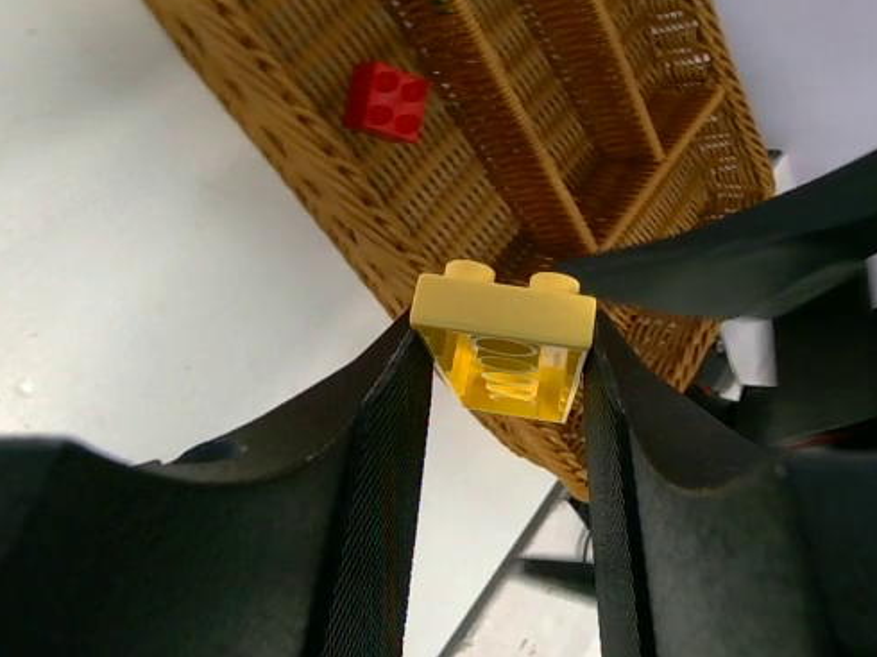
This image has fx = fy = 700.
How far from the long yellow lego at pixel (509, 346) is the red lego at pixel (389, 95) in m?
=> Approx. 0.229 metres.
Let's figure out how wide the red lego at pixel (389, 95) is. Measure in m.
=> Approx. 0.036 metres.
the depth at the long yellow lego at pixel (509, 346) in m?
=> Approx. 0.128 metres.
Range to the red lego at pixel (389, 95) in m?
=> Approx. 0.330 metres.
